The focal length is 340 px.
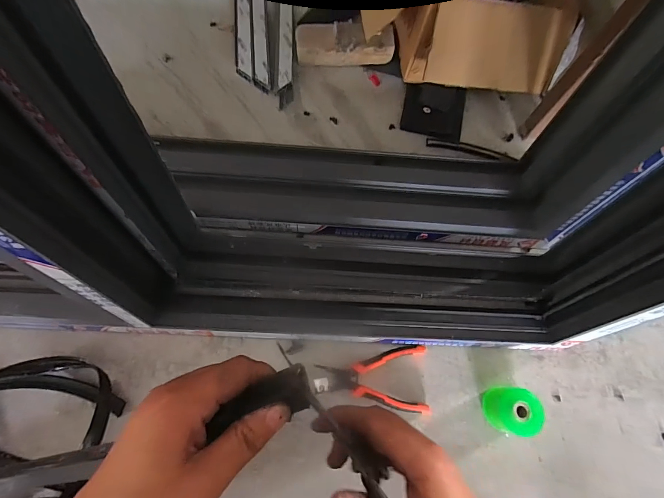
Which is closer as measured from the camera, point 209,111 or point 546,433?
point 546,433

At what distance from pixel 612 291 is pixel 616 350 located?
0.229m

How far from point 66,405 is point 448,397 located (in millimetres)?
553

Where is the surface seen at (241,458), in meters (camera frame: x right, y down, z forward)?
(-0.051, 0.119, 0.192)

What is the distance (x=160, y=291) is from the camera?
0.472 meters

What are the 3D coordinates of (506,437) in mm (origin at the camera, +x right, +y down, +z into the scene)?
(255, 276, 495)

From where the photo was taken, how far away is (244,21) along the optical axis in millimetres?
730

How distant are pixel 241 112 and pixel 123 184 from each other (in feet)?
1.267

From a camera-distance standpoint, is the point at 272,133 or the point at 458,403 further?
the point at 272,133

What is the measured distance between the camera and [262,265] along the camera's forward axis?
1.704 ft

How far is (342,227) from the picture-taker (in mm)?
565

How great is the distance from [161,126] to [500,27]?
2.043 ft

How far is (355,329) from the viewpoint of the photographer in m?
0.513

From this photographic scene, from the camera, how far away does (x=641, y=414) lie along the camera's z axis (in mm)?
514

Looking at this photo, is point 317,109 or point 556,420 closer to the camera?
point 556,420

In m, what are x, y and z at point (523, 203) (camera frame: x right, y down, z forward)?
(0.315, -0.074, 0.559)

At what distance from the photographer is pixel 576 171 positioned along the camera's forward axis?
46.6cm

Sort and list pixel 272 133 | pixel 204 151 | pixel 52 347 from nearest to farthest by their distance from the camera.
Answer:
pixel 52 347, pixel 204 151, pixel 272 133

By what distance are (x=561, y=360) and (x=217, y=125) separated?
29.01 inches

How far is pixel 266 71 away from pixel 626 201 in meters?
0.637

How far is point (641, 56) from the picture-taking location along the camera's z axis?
1.205 feet

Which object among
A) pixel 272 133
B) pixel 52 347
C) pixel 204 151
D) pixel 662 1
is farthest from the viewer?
pixel 272 133

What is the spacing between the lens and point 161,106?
0.659 m
